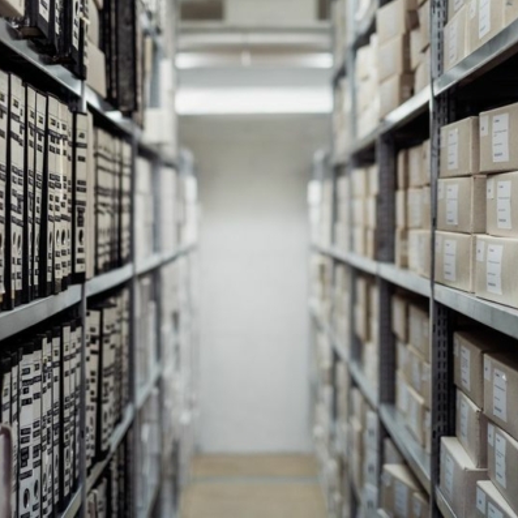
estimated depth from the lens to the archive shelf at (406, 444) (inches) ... 110
